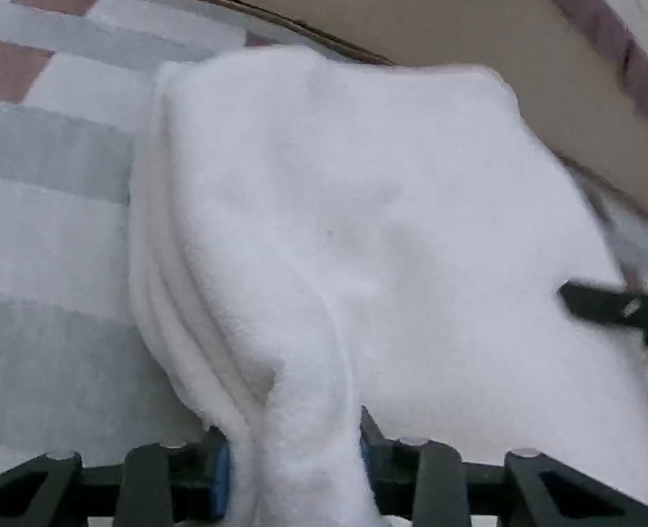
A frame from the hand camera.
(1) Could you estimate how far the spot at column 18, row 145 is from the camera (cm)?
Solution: Estimated at 24 centimeters.
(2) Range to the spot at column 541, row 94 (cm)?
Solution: 56 centimeters from the camera.
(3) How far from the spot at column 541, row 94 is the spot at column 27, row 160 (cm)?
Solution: Close to 54 centimeters.
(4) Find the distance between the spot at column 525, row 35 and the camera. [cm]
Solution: 50 centimeters or so.
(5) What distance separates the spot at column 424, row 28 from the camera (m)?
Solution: That's 0.51 meters.
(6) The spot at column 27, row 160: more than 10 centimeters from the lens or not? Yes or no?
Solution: Yes.
